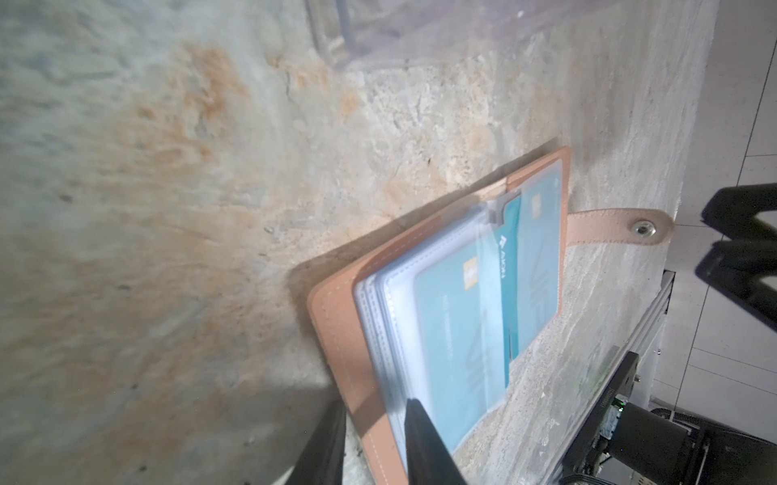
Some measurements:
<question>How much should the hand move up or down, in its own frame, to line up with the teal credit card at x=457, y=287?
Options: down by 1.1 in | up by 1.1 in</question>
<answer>up by 1.1 in</answer>
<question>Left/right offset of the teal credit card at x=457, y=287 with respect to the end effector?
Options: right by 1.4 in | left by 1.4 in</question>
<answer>right by 1.4 in</answer>
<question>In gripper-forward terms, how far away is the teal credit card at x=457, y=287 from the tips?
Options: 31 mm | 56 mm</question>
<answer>31 mm</answer>
